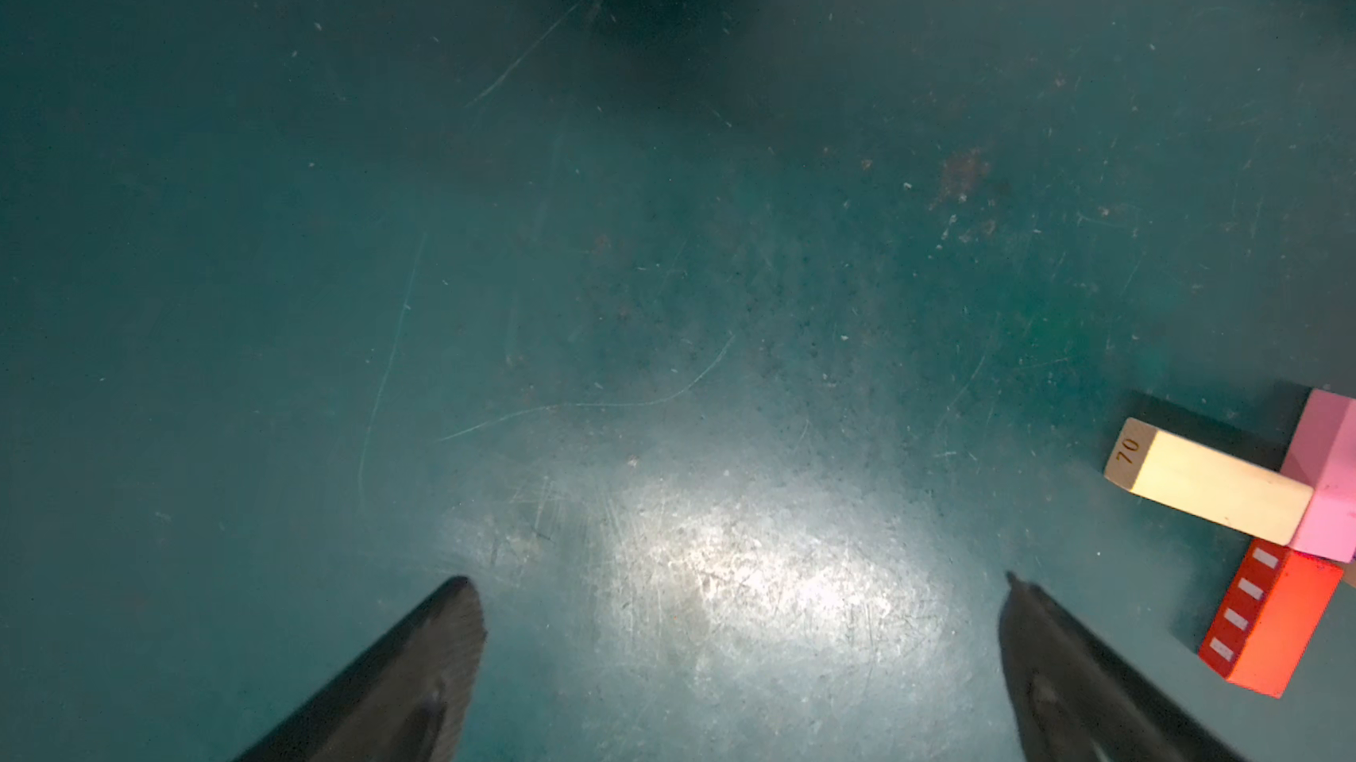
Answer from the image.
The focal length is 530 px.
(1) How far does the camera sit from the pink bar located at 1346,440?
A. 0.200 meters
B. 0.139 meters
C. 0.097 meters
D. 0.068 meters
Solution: A.
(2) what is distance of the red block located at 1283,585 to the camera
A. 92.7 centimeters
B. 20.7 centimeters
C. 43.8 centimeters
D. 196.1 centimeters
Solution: B.
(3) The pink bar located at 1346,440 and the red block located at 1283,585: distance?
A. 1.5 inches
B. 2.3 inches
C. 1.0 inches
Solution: B.
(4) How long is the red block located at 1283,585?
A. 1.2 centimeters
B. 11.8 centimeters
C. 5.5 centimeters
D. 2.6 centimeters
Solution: C.
